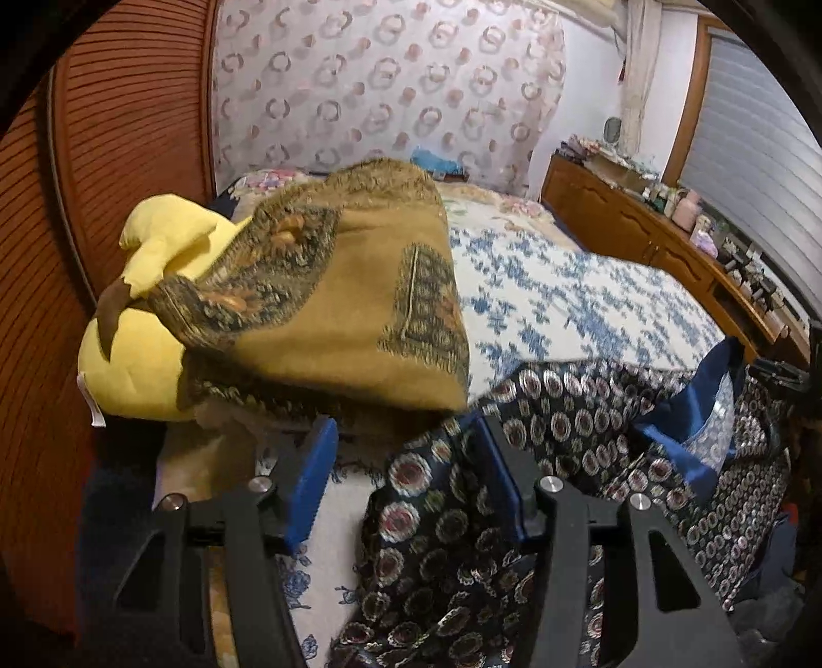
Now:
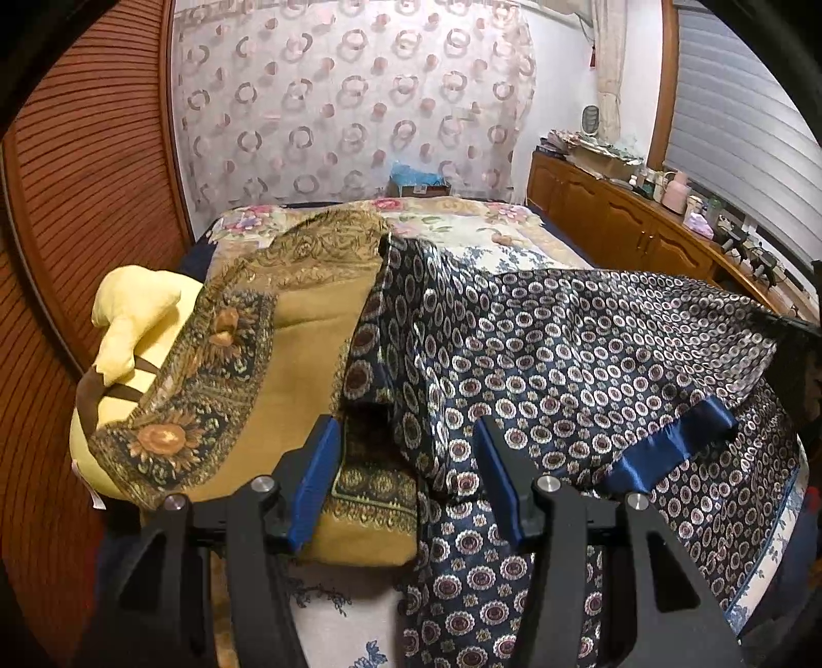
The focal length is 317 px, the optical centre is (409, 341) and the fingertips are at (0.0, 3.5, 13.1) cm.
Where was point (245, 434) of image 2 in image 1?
[308, 307]
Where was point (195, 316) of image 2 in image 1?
[253, 224]
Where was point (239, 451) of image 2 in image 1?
[302, 317]
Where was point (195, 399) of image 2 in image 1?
[255, 280]
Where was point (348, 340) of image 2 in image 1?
[411, 244]
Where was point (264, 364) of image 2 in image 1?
[325, 260]
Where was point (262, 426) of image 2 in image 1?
[325, 303]
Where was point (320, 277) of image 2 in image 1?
[377, 204]
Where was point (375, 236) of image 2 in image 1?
[421, 184]
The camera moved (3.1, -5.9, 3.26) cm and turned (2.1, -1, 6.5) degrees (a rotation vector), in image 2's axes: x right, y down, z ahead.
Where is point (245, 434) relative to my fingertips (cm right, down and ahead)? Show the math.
In image 1: (308, 307)
Lens distortion: too large to triangulate
Depth by eye ≈ 14.9 cm
Right of the camera ≈ -8.8 cm
Down from the camera ≈ 5.0 cm
Offset = (right, down, depth) − fingertips = (-8.8, 5.0, 14.9) − (0.0, 3.5, 13.1) = (-8.8, 1.5, 1.8) cm
Between the fingers? no
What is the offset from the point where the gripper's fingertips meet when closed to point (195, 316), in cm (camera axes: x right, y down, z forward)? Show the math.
In image 1: (253, 224)
Lens distortion: too large to triangulate
Depth by eye ≈ 21.8 cm
Right of the camera ≈ -17.7 cm
Down from the camera ≈ -2.1 cm
Offset = (right, down, depth) − fingertips = (-17.7, -2.1, 21.8) − (0.0, 3.5, 13.1) = (-17.7, -5.6, 8.7) cm
Between the fingers? no
